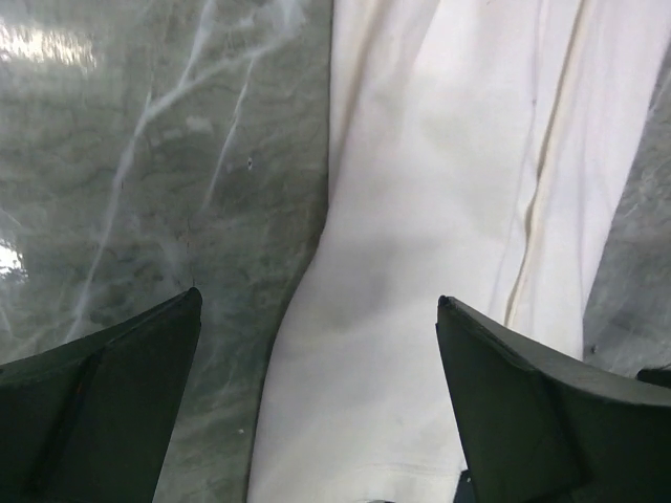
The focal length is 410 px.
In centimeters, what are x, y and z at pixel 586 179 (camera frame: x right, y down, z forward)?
(16.3, -4.8, 26.2)

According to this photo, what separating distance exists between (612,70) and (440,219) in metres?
0.147

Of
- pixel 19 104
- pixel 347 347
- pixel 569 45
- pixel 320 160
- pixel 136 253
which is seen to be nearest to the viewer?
pixel 19 104

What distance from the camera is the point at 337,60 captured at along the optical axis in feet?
0.532

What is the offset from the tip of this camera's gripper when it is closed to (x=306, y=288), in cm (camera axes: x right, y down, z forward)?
(-0.6, -0.2, 3.7)

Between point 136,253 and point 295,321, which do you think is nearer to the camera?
point 136,253

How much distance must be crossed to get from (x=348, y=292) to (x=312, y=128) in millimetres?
77

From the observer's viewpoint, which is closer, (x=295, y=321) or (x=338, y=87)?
(x=338, y=87)

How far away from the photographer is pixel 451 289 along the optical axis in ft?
0.728

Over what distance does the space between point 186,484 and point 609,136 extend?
0.310 metres

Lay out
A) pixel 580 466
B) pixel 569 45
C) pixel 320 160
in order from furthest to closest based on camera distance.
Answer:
1. pixel 569 45
2. pixel 320 160
3. pixel 580 466

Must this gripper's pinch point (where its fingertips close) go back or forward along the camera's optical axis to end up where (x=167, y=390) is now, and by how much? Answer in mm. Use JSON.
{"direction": "back", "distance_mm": 29}

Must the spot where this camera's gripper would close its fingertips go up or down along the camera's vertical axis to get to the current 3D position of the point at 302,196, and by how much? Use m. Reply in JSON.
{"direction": "up", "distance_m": 0.042}

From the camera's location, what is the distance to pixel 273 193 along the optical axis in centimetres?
16.7

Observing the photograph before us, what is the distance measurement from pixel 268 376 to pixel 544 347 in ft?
0.413

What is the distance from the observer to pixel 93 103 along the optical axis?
0.129 meters

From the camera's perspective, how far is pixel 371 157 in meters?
0.182

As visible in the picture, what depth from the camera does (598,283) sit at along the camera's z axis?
0.310m

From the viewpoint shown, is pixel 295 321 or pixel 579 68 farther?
pixel 579 68

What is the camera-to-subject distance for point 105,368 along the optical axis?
88mm

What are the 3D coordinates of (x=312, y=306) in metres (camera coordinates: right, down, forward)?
(-0.010, 0.024, 0.190)

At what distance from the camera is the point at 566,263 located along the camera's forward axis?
0.893 feet

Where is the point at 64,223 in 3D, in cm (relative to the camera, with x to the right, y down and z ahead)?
(-8.9, -1.0, 13.5)

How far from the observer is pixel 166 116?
0.141m

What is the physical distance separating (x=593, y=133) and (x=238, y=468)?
277 millimetres

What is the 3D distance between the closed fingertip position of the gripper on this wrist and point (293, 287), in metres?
0.036

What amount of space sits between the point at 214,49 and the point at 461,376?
135 millimetres
